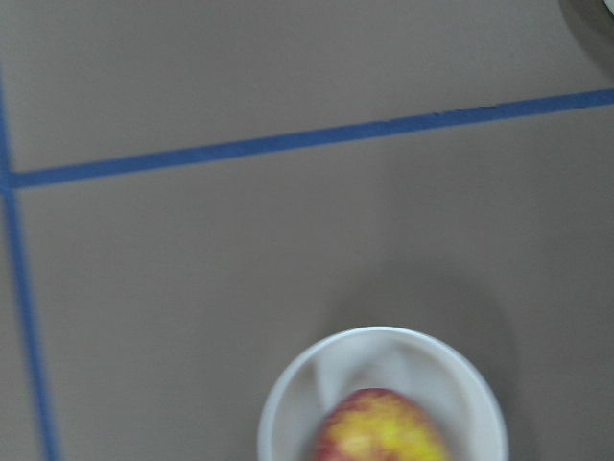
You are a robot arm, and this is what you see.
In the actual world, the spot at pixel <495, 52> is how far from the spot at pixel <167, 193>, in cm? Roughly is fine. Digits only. 21
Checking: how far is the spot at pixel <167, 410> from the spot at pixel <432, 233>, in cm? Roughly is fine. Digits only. 18
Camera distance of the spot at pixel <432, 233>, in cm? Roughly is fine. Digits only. 26
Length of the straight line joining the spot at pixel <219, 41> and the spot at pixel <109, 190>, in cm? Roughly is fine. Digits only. 11
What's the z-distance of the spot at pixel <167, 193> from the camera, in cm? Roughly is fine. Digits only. 26
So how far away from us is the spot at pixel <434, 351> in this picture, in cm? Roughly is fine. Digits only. 25
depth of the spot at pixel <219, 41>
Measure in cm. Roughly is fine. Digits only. 26
